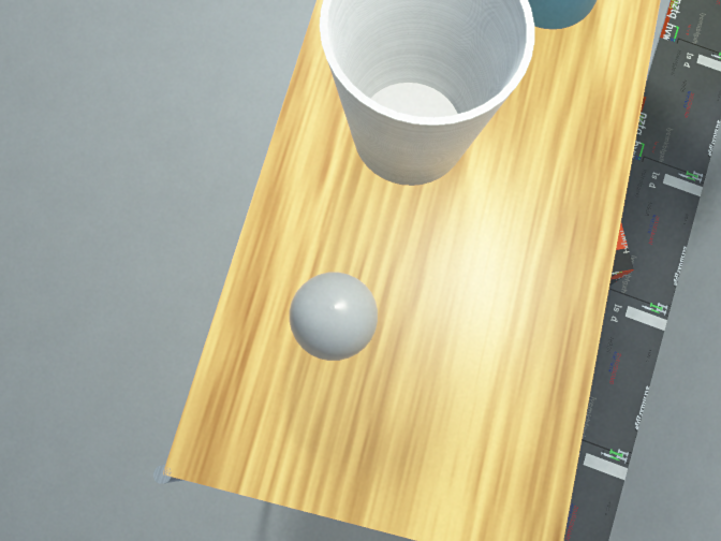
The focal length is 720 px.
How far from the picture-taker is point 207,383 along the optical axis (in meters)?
0.360

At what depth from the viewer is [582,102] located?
401 mm

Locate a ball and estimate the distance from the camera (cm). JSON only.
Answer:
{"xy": [333, 316], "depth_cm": 32.6}

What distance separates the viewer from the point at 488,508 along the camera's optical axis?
346 mm

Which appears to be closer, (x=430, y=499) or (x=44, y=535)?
(x=430, y=499)

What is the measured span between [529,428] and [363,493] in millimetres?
89

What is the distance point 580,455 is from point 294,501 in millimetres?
1304

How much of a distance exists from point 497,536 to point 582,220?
17.0 cm

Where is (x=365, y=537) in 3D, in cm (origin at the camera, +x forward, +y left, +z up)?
(82.6, -0.6, -30.7)

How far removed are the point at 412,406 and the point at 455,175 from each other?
12.7 centimetres

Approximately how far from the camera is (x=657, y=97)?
5.665ft

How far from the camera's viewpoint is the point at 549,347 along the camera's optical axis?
14.41 inches

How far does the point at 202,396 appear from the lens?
0.359 meters

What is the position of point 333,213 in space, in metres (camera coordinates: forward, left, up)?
(0.383, 0.015, 0.031)

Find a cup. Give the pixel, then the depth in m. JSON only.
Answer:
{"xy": [423, 76], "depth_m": 0.391}

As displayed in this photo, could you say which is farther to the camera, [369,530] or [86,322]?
[86,322]

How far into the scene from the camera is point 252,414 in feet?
1.170

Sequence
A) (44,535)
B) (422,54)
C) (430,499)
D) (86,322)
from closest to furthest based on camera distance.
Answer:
(430,499) → (422,54) → (44,535) → (86,322)

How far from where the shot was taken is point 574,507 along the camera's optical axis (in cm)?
148.8
